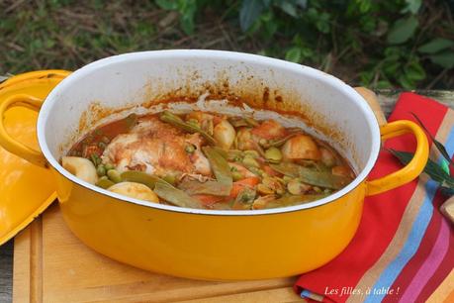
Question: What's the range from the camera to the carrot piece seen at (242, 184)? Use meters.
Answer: It's about 0.953m away.

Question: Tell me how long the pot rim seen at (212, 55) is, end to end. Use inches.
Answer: About 12.5in, I think.

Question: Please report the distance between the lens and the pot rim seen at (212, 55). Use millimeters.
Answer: Its depth is about 1021mm.

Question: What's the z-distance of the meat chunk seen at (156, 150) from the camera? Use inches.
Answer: Somewhere near 38.5in.

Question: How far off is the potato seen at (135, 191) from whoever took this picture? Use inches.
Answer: Its depth is about 35.6in.

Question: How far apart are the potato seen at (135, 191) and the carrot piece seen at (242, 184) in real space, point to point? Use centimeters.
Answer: Just about 10.7cm.

